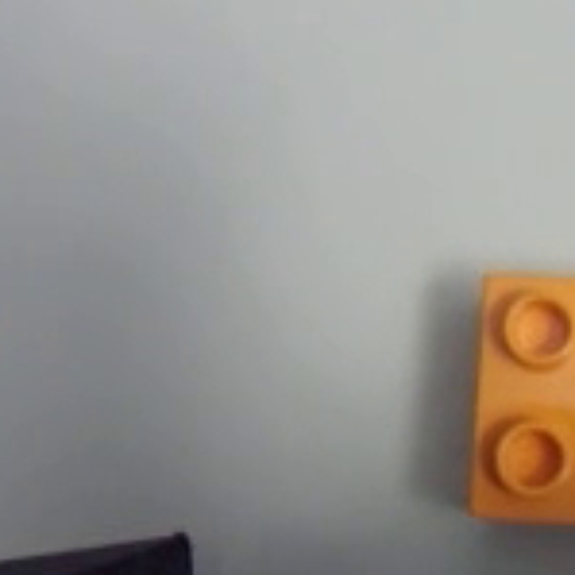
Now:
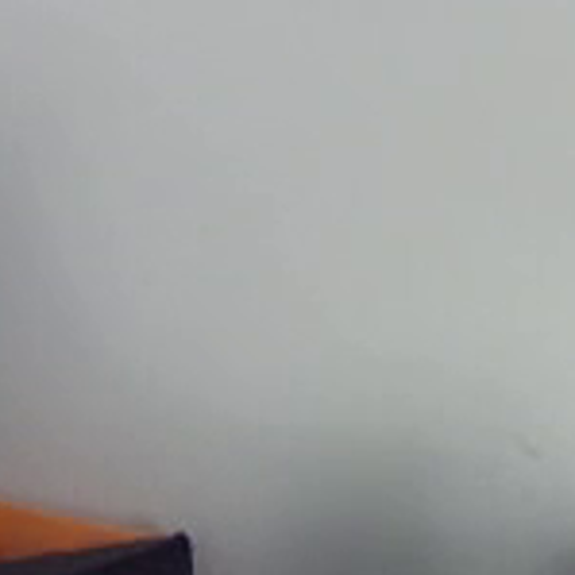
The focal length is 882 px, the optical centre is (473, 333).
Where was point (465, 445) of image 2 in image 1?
out of view
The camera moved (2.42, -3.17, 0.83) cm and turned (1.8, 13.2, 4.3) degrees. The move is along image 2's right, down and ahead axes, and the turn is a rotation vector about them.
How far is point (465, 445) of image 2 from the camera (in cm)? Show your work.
Match in image 1: out of view, so can't triangulate
Depth ≈ 13.0 cm
